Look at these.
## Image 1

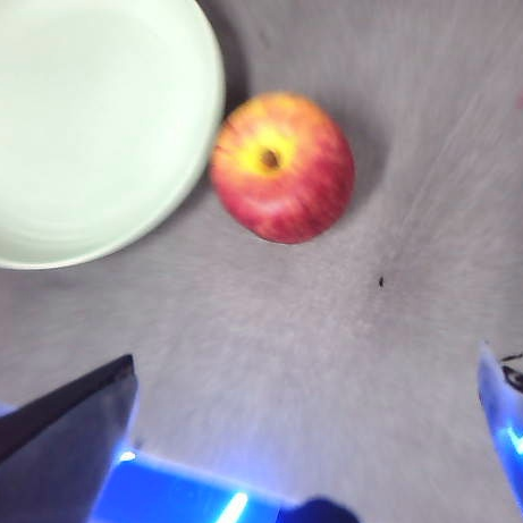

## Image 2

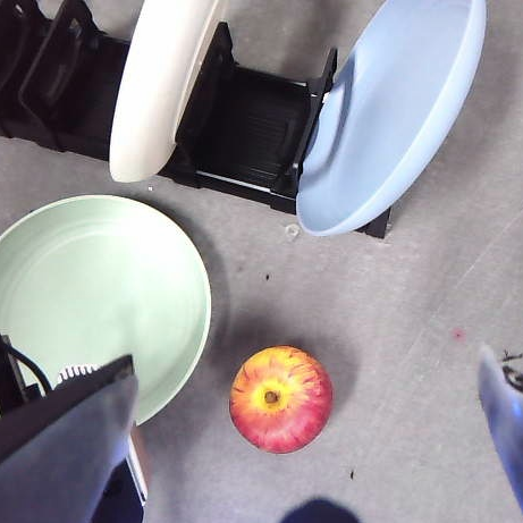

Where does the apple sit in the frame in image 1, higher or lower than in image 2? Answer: Higher.
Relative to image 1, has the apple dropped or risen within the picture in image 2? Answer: Dropped.
